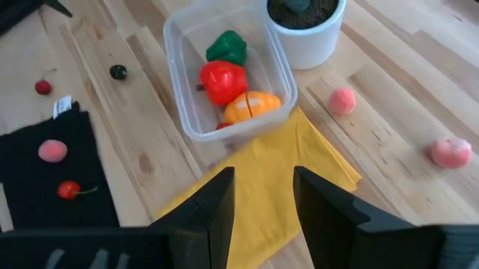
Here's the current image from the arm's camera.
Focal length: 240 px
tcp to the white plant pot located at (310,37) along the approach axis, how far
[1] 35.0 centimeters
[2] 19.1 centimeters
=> [2]
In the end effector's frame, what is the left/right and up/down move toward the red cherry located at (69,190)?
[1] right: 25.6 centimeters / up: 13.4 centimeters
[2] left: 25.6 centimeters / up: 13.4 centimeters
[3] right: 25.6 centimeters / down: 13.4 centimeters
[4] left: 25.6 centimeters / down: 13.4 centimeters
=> [4]
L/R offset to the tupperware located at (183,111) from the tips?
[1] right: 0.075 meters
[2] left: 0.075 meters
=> [2]
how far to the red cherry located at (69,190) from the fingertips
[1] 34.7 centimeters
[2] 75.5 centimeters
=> [1]
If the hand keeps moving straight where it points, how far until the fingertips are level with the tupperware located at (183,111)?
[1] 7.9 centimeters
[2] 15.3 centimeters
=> [2]
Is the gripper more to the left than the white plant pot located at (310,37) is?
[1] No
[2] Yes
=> [2]
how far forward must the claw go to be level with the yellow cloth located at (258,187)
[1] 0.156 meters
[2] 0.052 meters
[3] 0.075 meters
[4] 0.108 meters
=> [1]
